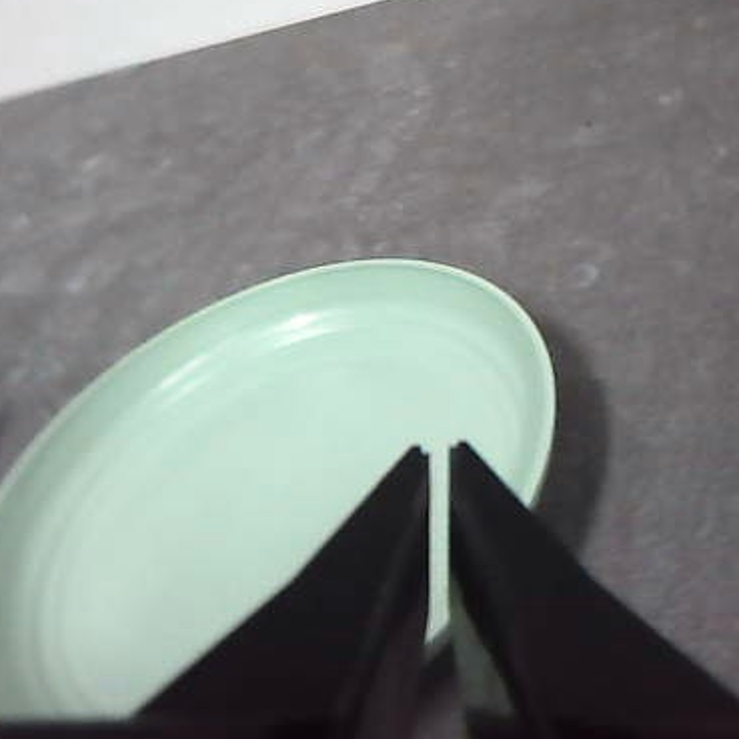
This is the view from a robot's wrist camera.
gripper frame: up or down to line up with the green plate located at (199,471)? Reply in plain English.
It's down in the gripper's frame.
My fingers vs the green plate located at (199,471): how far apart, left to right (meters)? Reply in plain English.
Maybe 0.086 m left.
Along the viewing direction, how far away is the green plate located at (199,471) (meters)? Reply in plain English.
I'd say 0.328 m.
